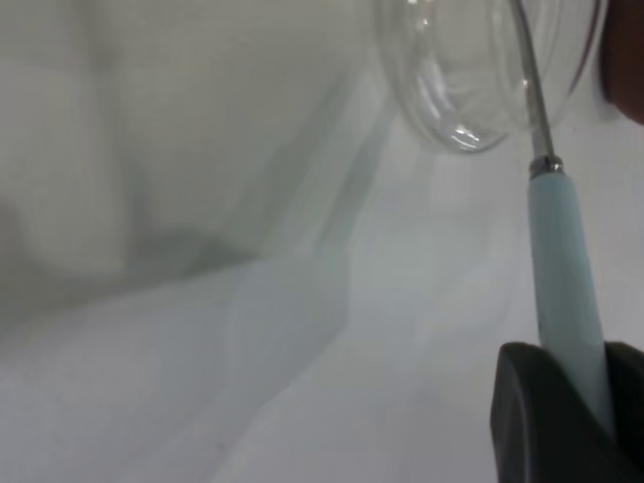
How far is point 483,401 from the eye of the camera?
0.261 meters

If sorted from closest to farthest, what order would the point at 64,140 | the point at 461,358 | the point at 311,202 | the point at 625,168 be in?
1. the point at 64,140
2. the point at 311,202
3. the point at 461,358
4. the point at 625,168

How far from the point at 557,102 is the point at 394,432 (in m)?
0.137

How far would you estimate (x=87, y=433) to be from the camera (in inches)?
4.37

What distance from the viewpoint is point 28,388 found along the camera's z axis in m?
0.100

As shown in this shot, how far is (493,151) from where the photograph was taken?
0.206 m

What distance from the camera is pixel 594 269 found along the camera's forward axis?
0.334 m

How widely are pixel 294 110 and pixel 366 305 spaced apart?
0.208 ft

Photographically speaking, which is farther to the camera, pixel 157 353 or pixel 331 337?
pixel 331 337

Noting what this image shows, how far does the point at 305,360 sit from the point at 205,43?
0.081 metres

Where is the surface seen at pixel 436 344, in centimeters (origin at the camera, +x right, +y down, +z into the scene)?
(3.7, 3.3, 21.2)

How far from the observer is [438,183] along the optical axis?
0.184 metres

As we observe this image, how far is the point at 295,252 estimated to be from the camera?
14.2 cm

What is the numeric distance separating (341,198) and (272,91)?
1.39 inches

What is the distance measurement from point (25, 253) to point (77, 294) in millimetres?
12

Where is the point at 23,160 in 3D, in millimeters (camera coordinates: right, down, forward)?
(-45, -13, 91)

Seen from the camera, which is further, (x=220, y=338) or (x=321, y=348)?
(x=321, y=348)

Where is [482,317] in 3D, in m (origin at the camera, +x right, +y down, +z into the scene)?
(0.059, 0.026, 0.236)

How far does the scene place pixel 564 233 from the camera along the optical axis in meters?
0.121

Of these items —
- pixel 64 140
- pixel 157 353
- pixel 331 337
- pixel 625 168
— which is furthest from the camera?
pixel 625 168

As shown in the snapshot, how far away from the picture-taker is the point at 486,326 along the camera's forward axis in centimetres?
24.1

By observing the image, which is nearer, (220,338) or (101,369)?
(101,369)
